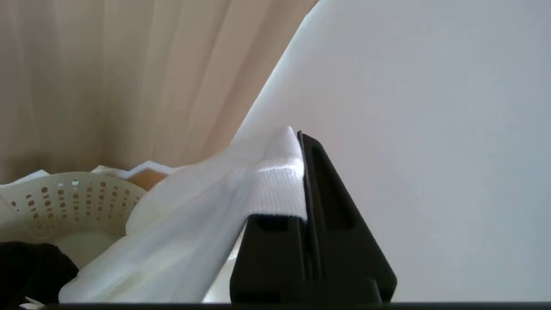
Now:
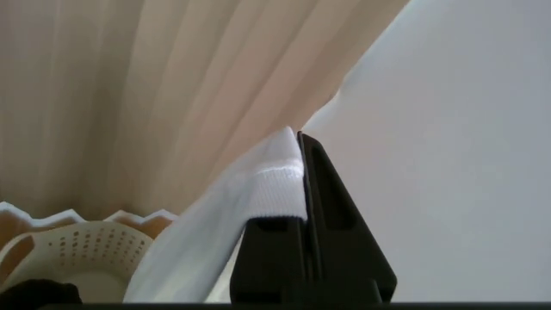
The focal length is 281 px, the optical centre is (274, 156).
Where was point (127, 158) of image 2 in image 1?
[89, 96]
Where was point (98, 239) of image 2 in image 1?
[75, 195]
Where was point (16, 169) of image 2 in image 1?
out of view
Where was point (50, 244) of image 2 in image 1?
[13, 203]
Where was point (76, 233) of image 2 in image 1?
[44, 189]
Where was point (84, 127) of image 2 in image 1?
[21, 58]
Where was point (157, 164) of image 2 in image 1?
[127, 103]
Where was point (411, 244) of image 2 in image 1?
[438, 138]
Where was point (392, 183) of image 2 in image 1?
[409, 73]
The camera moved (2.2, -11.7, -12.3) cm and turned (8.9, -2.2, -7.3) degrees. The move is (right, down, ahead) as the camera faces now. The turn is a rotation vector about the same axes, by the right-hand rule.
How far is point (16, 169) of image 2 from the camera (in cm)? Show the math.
Match in image 1: out of view, so can't triangulate
Depth ≈ 93.4 cm
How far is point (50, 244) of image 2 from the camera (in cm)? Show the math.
Match in image 1: (13, 203)
Lens distortion: small
Corrected for the turn = (13, 203) rotated by (-8.9, 2.2, 7.3) degrees = (19, 213)
Shift in x = 19 - 50 = -31 px
Pixels from centre = 19 - 274 = -255 px
Depth = (focal length × move right - pixels from centre × move ahead) / shift = (281 × 2.2 - (-255) × (-12.3)) / (-31) = (618.2 - 3136.5) / (-31) = -2518.3 / (-31) = 81.2 cm
